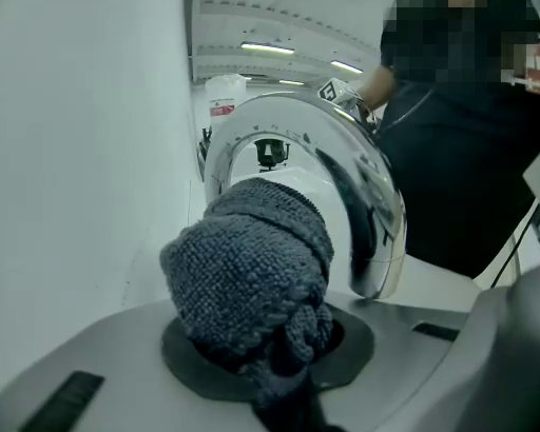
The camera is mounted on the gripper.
If I'm looking through this camera, how far away is the red-labelled tub at pixel (225, 96)? ~32.0 in.
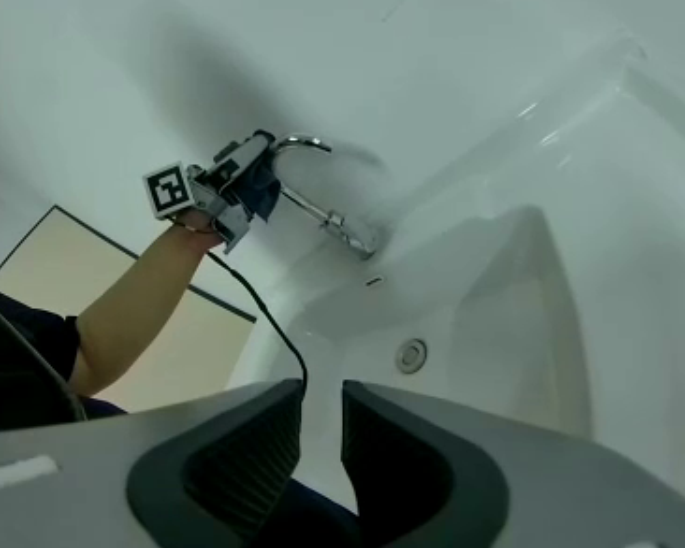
If I'm looking through this camera, how far away is the faucet at pixel (307, 146)? ~15.2 in.
